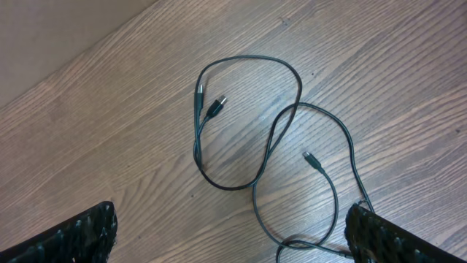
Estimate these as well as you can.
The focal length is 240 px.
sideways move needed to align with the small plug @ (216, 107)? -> left 3 cm
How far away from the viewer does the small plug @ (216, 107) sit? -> 38 cm
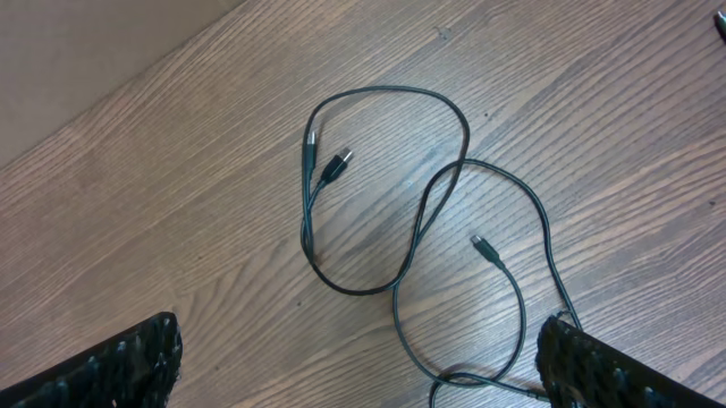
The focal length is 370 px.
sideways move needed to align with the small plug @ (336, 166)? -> left 3 cm
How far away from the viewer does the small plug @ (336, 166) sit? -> 38 cm
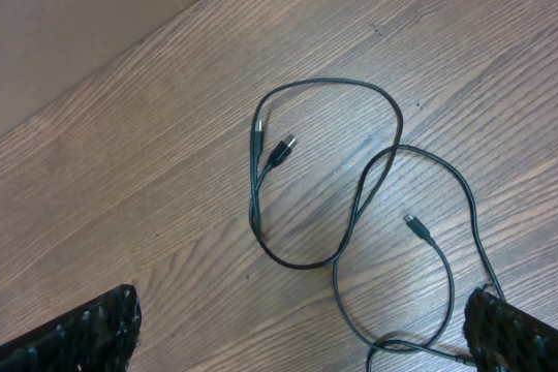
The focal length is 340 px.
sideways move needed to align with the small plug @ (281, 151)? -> left 3 cm
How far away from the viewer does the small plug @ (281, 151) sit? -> 38 cm
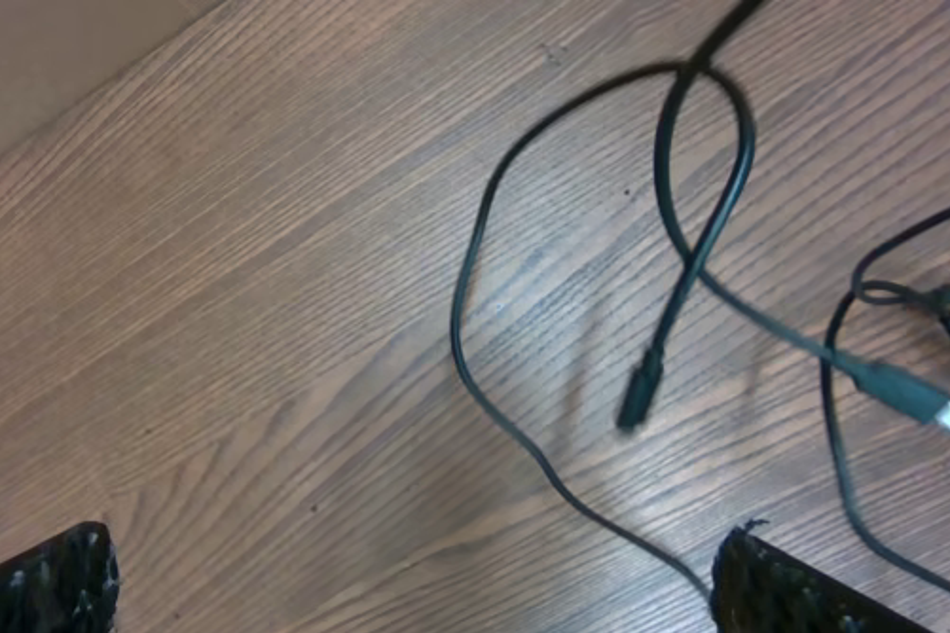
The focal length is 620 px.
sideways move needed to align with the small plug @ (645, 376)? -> right 13 cm
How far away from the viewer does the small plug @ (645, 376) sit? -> 36 cm
